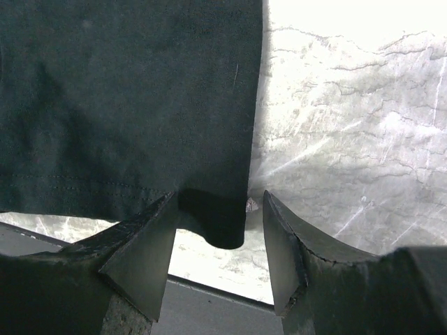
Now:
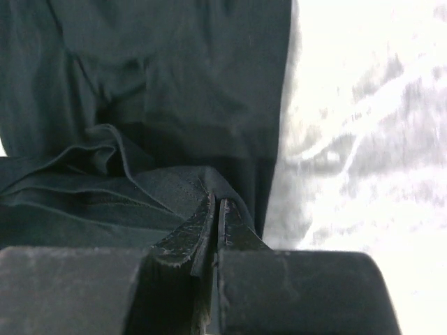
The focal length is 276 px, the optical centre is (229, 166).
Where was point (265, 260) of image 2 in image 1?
on the gripper
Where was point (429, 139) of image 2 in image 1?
out of view
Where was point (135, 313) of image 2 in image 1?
on the gripper
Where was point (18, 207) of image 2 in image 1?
out of view
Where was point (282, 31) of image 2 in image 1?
out of view
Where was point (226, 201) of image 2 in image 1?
on the gripper
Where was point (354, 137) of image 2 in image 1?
out of view
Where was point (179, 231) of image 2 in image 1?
on the gripper
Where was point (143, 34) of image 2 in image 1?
out of view
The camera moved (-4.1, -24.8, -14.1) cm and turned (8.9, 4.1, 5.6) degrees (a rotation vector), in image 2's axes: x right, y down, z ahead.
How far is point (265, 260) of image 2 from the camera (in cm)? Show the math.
Same point in image 1: it moves with the camera, so can't triangulate
Depth: about 3.3 cm
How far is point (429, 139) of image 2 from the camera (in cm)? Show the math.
Same point in image 1: out of view, so can't triangulate
Depth: about 18.5 cm
